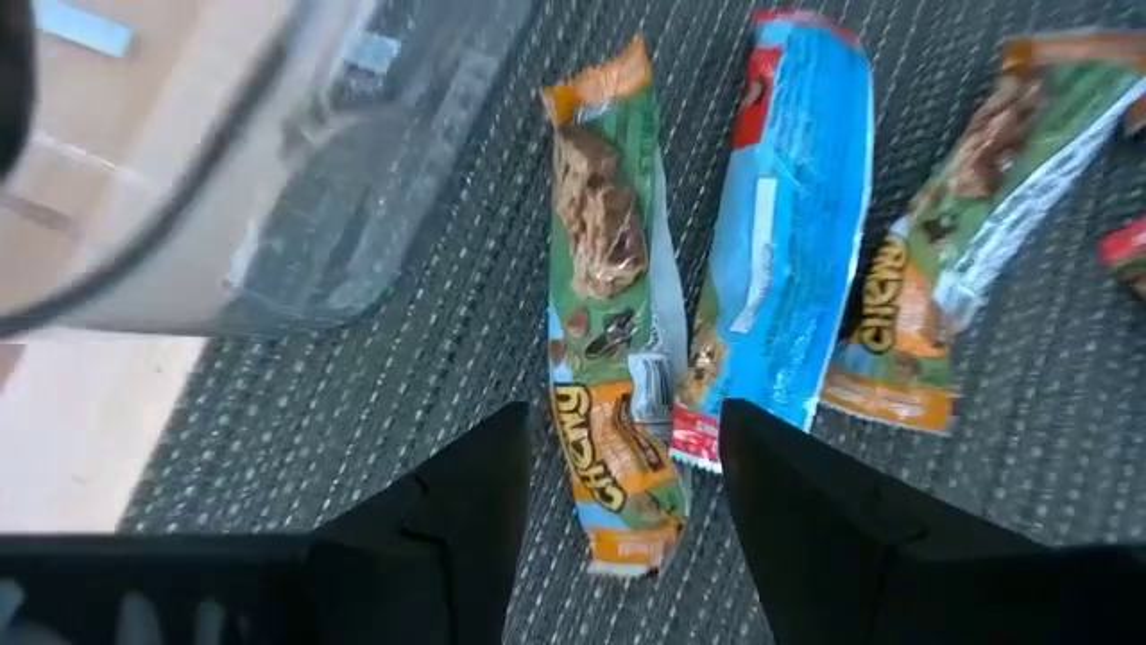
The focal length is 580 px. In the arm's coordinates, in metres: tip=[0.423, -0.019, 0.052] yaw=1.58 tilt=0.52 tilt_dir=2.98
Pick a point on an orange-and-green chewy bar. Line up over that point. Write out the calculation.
Orange-and-green chewy bar: at (609, 404)
Going straight down, the gripper lands at: (605, 428)
Offset right in the image ≈ 0.001 m
Offset up in the image ≈ 0.006 m
Image right, in the arm's axes = (cos(yaw), sin(yaw)) = (cos(1.58), sin(1.58)) = (-0.009, 1.000)
Image up, in the arm's axes = (-sin(yaw), cos(yaw)) = (-1.000, -0.009)
Move = offset right × image right + offset up × image up = 0.001 × (-0.009, 1.000) + 0.006 × (-1.000, -0.009) = (-0.006, 0.001) m
Goal = tip + move = (0.423, -0.019) + (-0.006, 0.001) = (0.417, -0.018) m
Distance to move = √((-0.006)² + 0.001²) = 0.006 m
Lined up before the move (within 0.02 m)? 0.006 < 0.02, so yes
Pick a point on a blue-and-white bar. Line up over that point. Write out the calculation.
Blue-and-white bar: at (788, 235)
Going straight down, the gripper lands at: (605, 428)
Offset right in the image ≈ 0.048 m
Offset up in the image ≈ 0.050 m
Image right, in the arm's axes = (cos(yaw), sin(yaw)) = (cos(1.58), sin(1.58)) = (-0.009, 1.000)
Image up, in the arm's axes = (-sin(yaw), cos(yaw)) = (-1.000, -0.009)
Move = offset right × image right + offset up × image up = 0.048 × (-0.009, 1.000) + 0.050 × (-1.000, -0.009) = (-0.050, 0.048) m
Goal = tip + move = (0.423, -0.019) + (-0.050, 0.048) = (0.373, 0.029) m
Distance to move = √((-0.050)² + 0.048²) = 0.069 m
Lined up before the move (within 0.02 m)? 0.069 ≥ 0.02, so no
